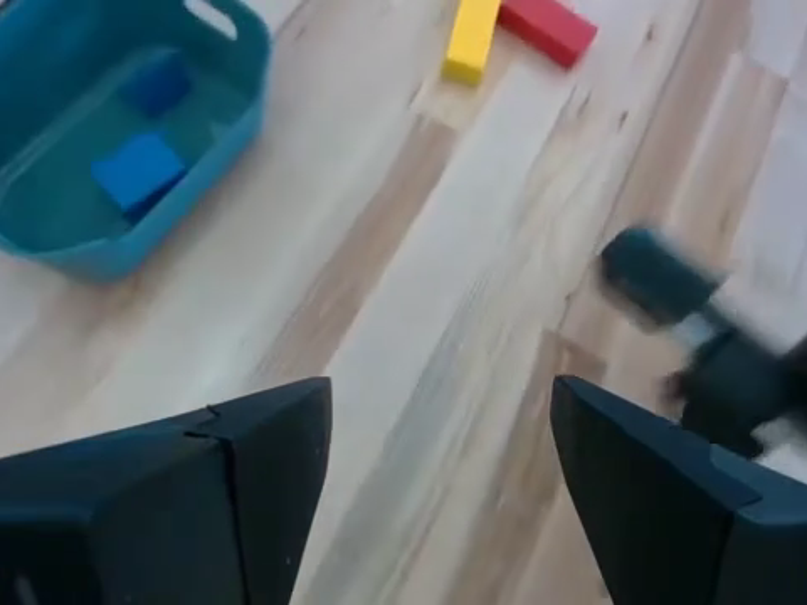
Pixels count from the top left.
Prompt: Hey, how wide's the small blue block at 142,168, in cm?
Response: 3.6 cm.

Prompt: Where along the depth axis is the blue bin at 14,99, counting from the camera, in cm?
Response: 26.0 cm.

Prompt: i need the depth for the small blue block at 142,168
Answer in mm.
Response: 263 mm.

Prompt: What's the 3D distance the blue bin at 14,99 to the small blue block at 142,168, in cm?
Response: 6.9 cm.

